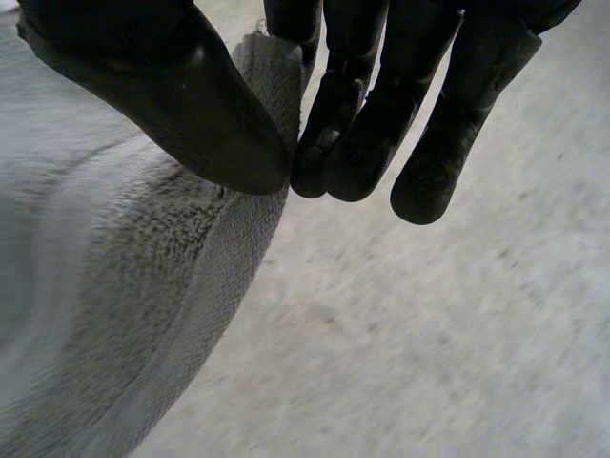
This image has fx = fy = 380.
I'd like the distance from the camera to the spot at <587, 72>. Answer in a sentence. Measured from the camera, the spot at <587, 72> is 76cm away.
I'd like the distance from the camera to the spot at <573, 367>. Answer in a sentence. Along the camera's viewing axis, the spot at <573, 367> is 54cm out.
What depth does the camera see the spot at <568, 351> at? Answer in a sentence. The z-distance from the camera to the spot at <568, 351> is 55cm.
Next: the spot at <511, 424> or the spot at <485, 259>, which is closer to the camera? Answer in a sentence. Of the spot at <511, 424> and the spot at <485, 259>, the camera is closer to the spot at <511, 424>.
